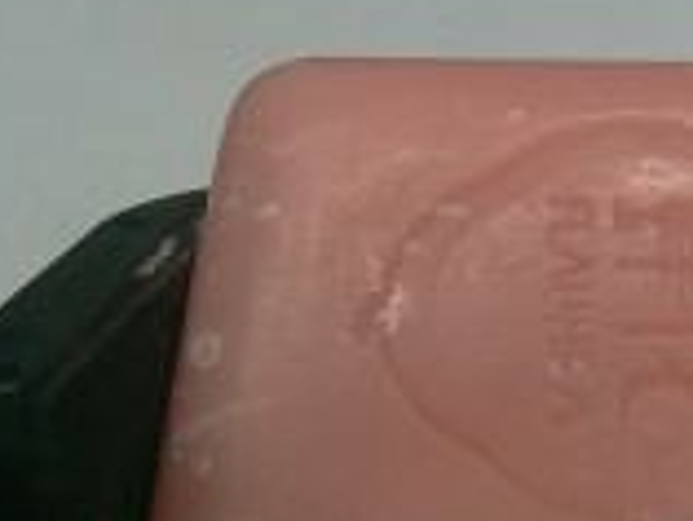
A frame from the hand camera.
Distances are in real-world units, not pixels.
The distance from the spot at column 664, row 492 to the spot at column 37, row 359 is 1.7 in.
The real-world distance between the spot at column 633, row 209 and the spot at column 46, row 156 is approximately 7.9 in.
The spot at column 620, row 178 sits 3.0 in from the camera.
